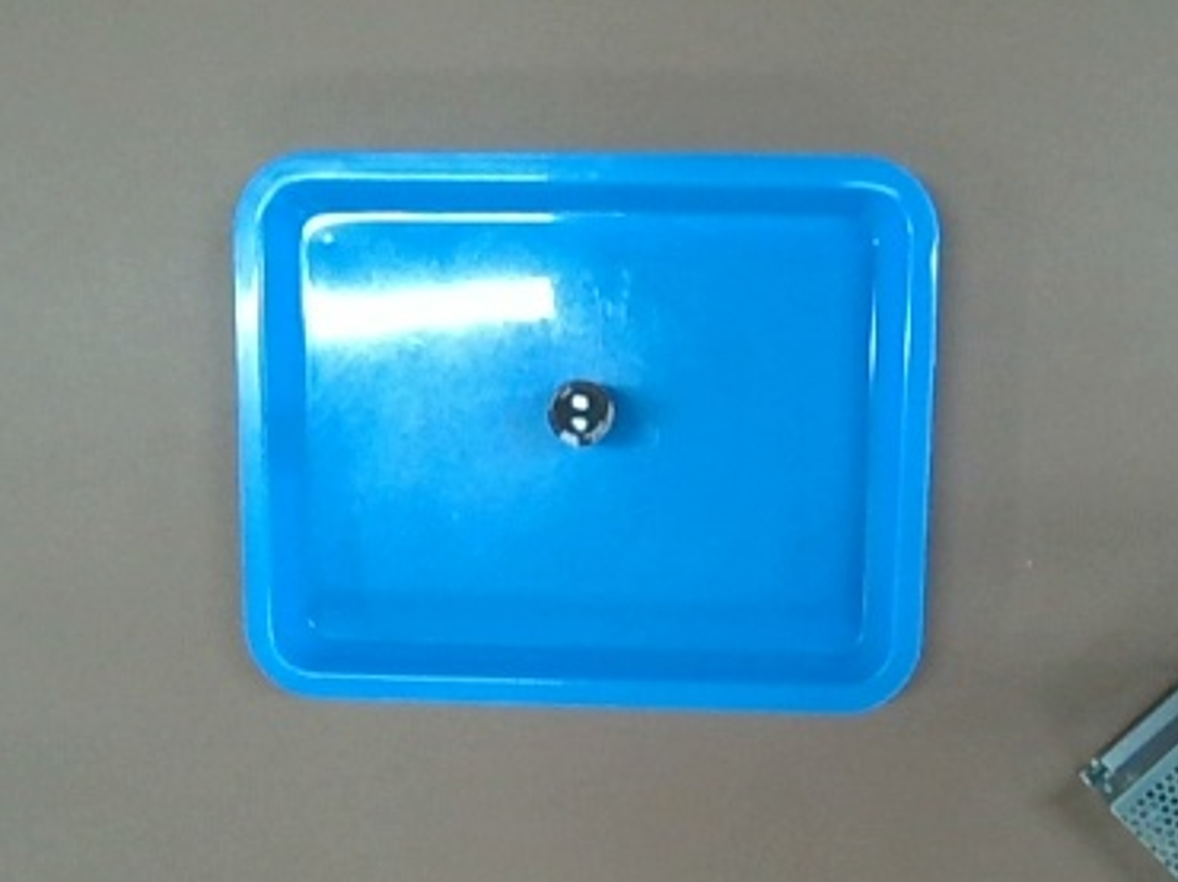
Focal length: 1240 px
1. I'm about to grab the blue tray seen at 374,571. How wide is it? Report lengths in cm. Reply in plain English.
33.5 centimetres wide.
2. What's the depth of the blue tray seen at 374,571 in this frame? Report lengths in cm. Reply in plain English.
About 63.4 centimetres from the camera.
